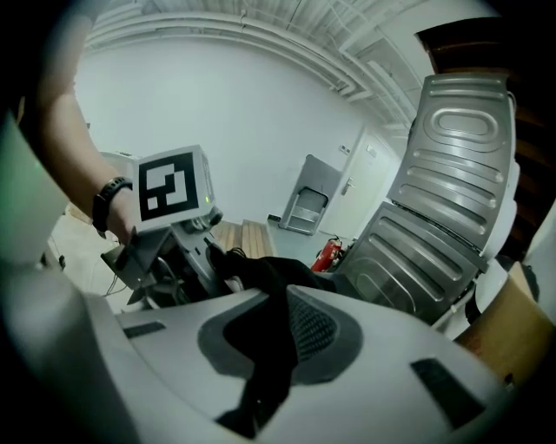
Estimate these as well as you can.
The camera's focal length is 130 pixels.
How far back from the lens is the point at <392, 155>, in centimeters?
Roughly 212 centimeters from the viewpoint.
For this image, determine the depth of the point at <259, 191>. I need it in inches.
Maybe 72 inches.
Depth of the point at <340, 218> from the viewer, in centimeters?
About 247 centimeters from the camera.
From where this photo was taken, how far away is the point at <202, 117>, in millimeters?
Looks like 1215 millimeters.
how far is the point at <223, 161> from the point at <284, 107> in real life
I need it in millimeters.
Estimated: 1090 millimeters.
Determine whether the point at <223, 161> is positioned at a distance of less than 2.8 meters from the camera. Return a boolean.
True
